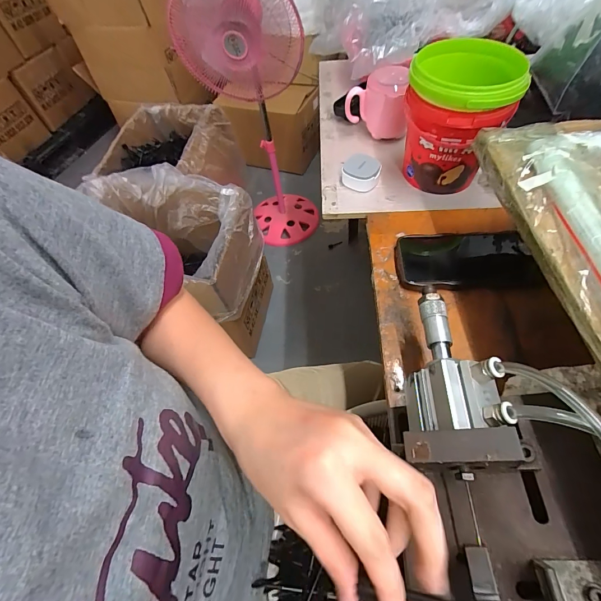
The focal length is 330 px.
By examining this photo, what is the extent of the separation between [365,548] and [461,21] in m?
0.74

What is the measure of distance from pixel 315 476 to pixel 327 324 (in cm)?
104.8

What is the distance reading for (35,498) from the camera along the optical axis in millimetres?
141

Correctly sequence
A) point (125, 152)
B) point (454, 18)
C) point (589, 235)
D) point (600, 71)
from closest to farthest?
1. point (589, 235)
2. point (600, 71)
3. point (454, 18)
4. point (125, 152)

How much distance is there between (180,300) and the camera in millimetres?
313

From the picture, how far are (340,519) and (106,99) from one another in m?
2.06

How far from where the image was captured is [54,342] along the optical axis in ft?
0.54

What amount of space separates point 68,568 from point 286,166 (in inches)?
66.45

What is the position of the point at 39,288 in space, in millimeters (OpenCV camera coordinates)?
(-128, -6, 170)

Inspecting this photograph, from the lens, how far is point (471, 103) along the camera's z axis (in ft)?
1.16

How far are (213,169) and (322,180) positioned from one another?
776mm

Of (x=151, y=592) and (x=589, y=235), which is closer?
(x=151, y=592)

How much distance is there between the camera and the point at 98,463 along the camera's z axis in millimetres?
169

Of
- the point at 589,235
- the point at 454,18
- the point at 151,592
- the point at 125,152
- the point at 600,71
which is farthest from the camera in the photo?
the point at 125,152

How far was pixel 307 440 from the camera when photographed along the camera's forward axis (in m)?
0.18

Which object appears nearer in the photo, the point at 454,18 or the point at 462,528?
the point at 462,528

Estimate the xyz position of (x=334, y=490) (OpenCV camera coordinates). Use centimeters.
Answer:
(1.7, 9.2, 16.4)

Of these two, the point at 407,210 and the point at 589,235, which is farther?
the point at 407,210

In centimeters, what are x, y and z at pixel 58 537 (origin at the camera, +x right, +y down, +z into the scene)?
(-9.9, 9.7, 14.5)

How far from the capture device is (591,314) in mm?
213

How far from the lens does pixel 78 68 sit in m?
1.59

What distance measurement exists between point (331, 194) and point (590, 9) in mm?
376

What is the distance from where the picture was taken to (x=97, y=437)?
6.87 inches
